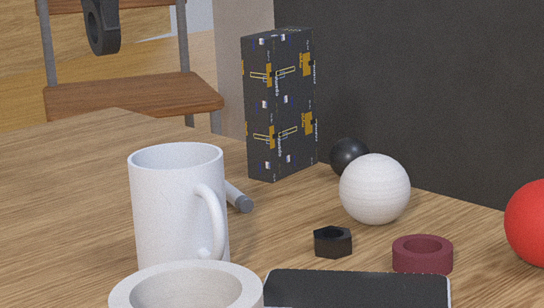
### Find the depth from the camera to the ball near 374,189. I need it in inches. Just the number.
29.1

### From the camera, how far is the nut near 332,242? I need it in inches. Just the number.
27.6

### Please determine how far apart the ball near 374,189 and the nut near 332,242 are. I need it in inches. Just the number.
2.8

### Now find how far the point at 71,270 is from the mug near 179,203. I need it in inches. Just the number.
5.1

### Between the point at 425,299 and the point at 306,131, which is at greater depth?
point at 306,131

